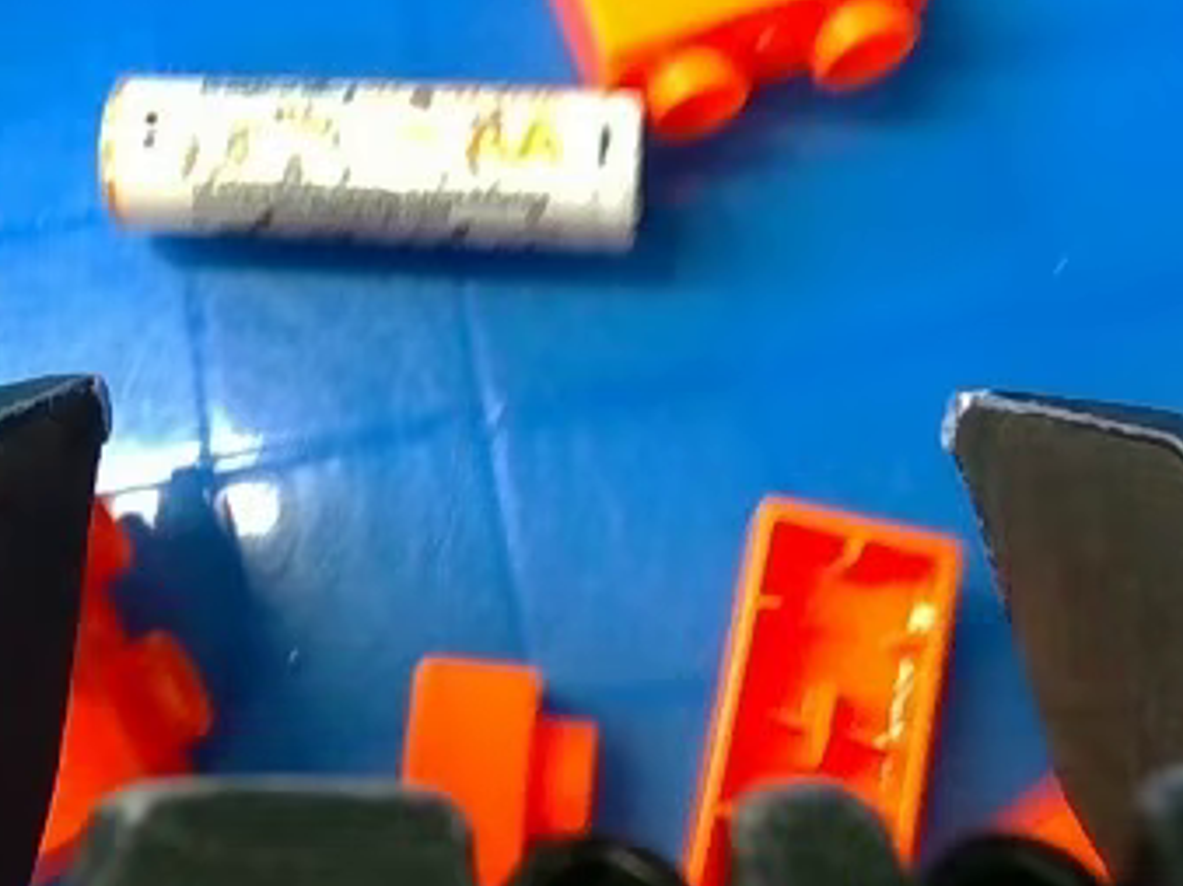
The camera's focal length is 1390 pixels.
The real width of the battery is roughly 0.016 metres.
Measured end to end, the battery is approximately 0.055 metres.
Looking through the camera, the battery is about 0.142 metres away.
